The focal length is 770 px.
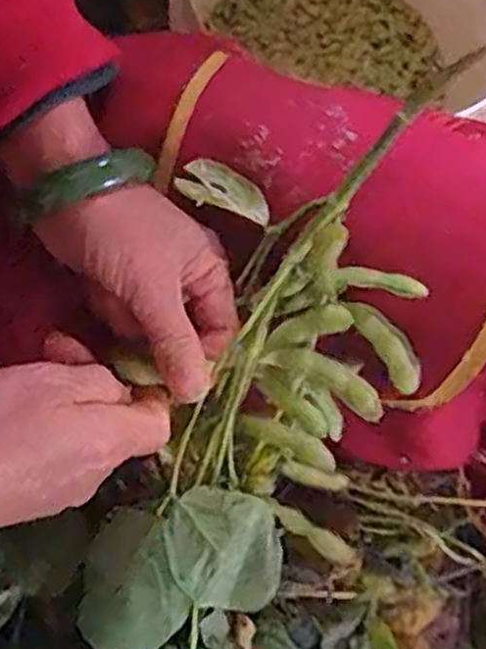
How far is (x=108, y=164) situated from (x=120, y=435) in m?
0.112

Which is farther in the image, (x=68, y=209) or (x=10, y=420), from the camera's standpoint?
(x=68, y=209)

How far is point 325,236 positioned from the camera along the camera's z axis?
319 mm

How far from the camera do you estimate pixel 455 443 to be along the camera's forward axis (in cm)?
45.9

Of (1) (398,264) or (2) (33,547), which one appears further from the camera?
(2) (33,547)

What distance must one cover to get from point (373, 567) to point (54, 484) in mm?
227

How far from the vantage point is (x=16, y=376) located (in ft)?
0.942

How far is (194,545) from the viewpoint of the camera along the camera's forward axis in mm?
372

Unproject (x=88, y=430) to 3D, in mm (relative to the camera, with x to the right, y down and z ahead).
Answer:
(-59, 40, 295)

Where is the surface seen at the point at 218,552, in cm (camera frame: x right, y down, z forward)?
(-1.3, 10.2, 37.0)

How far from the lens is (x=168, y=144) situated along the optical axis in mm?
356

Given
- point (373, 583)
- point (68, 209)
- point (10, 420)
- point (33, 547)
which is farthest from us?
point (373, 583)

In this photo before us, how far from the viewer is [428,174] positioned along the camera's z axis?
35.5cm

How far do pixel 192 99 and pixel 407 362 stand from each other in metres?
0.157

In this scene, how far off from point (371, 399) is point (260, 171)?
11.3 cm

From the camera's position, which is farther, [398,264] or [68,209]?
[398,264]

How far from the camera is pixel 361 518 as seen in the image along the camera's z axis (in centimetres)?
45.5

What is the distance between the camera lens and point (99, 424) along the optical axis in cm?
30.0

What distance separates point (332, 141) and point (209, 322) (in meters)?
0.100

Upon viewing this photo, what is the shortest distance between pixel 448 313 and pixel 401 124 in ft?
0.282

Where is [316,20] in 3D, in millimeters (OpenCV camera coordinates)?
(70, -284, 704)

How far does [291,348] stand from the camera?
0.352 m

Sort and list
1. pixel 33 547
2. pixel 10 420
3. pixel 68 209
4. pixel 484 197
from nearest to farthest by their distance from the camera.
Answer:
pixel 10 420 < pixel 68 209 < pixel 484 197 < pixel 33 547
